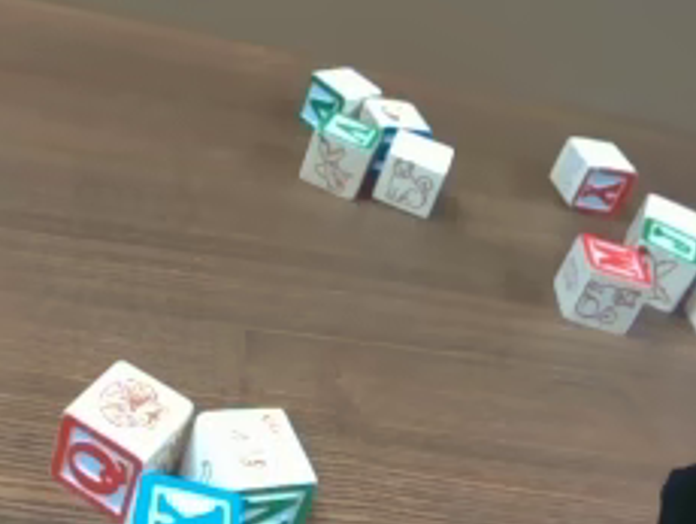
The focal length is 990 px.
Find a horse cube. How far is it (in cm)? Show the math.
Pixel: (125, 422)
Endpoints: (81, 494), (155, 383)
Span in the image = sqrt((155 - 81)**2 + (494 - 383)**2) = 133 px
Actual span ~ 4.0 cm
Distance from the camera = focal length * actual span / span in the image = 990 * 4.0 / 133 = 29.8 cm
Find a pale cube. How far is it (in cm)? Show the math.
Pixel: (600, 283)
Endpoints: (588, 326), (615, 246)
Span in the image = sqrt((615 - 588)**2 + (326 - 246)**2) = 84 px
Actual span ~ 3.9 cm
Distance from the camera = focal length * actual span / span in the image = 990 * 3.9 / 84 = 46.0 cm
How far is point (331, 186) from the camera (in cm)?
49.9
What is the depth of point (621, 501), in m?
0.360
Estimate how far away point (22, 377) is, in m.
0.340
